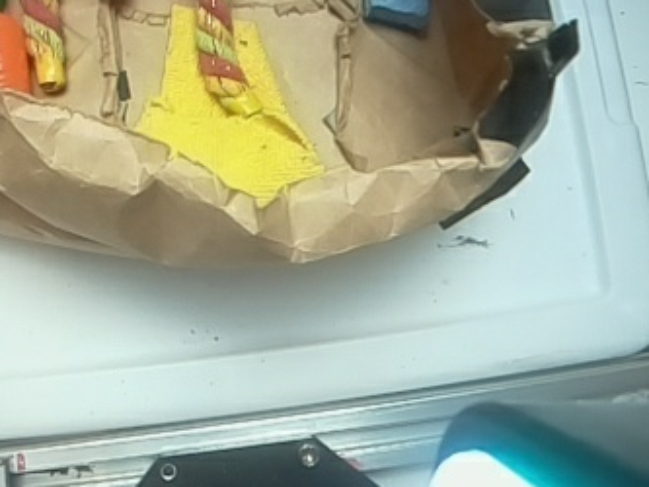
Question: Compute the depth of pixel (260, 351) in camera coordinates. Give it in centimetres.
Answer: I'd estimate 28.6 centimetres.

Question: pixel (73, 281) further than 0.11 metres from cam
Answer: Yes

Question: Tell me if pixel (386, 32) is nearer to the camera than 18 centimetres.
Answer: No

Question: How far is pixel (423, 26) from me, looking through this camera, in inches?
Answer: Around 12.1 inches.

